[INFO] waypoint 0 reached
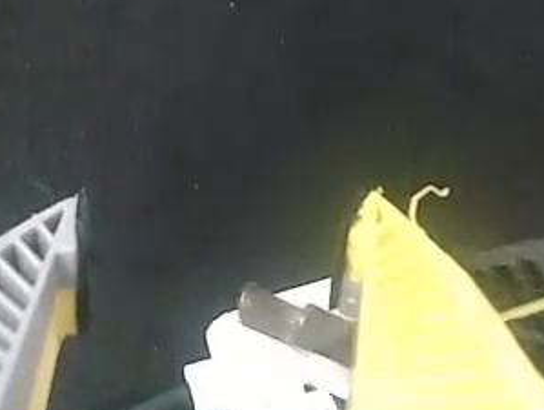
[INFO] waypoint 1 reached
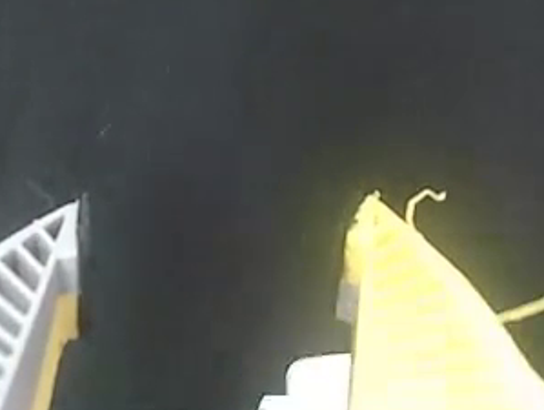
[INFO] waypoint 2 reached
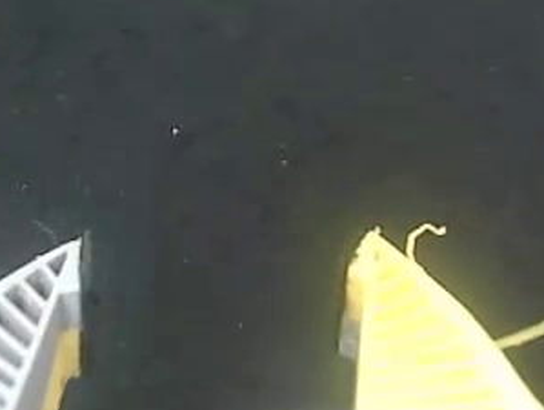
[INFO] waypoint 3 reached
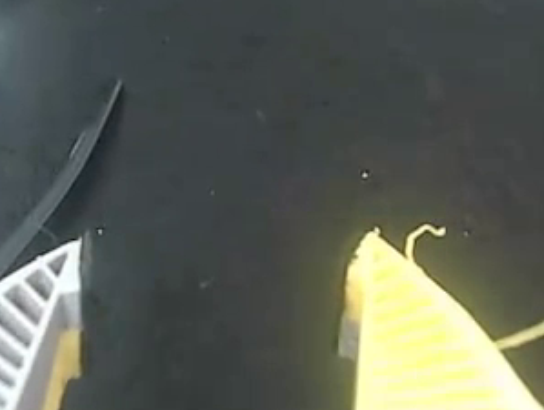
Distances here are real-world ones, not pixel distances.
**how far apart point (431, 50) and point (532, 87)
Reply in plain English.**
As the crow flies, point (431, 50) to point (532, 87) is 35mm.

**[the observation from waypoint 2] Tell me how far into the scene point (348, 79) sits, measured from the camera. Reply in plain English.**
In camera coordinates, point (348, 79) has a depth of 261mm.

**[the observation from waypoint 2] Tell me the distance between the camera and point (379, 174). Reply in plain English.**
The photo places point (379, 174) at a depth of 246mm.

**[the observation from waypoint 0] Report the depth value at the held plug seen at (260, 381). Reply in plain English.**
The distance from the camera to the held plug seen at (260, 381) is 184mm.

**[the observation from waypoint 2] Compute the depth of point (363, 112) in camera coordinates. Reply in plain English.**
Point (363, 112) has a depth from the camera of 256mm.

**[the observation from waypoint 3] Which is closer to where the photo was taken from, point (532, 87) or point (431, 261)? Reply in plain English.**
Comparing how far point (532, 87) and point (431, 261) are from the camera, the nearer is point (431, 261).

